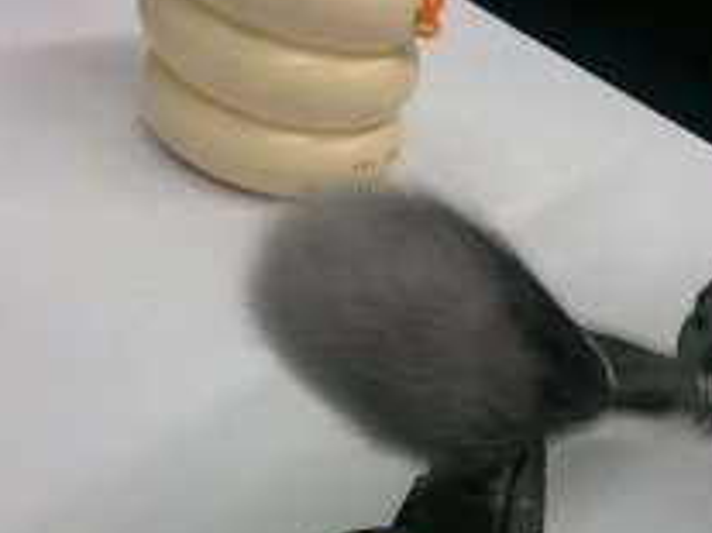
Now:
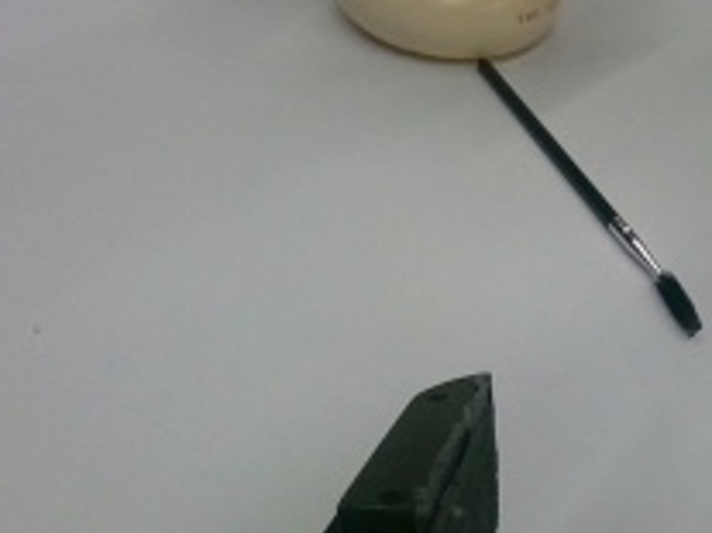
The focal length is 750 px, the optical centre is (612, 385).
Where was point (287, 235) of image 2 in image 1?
[45, 391]
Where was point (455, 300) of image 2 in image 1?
[252, 479]
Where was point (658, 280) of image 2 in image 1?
hidden
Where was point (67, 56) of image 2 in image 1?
out of view
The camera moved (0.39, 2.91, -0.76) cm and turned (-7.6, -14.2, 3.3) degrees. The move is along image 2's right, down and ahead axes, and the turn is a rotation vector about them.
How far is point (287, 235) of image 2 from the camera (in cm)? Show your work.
Same point in image 1: (45, 391)
Lens distortion: small
With the camera's turn undone = (45, 391) rotated by (7.6, 14.2, -3.3) degrees = (292, 320)
Parallax in y = 320 - 235 = 85 px
Pixels from centre = 320 - 385 = -65 px
Depth = (focal length · move down - pixels from centre · move ahead) / parallax = (750 · 2.91 - (-65) · (-0.76)) / 85 = (2182.5 - 49.4) / 85 = 2133.1 / 85 = 25.1 cm
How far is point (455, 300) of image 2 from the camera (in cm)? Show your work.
Same point in image 1: (252, 479)
Lens distortion: small
With the camera's turn undone = (252, 479) rotated by (7.6, 14.2, -3.3) degrees = (465, 389)
Parallax in y = 389 - 300 = 89 px
Pixels from centre = 389 - 385 = 4 px
Depth = (focal length · move down - pixels from centre · move ahead) / parallax = (750 · 2.91 - 4 · (-0.76)) / 89 = (2182.5 - (-3.04)) / 89 = 2185.54 / 89 = 24.6 cm
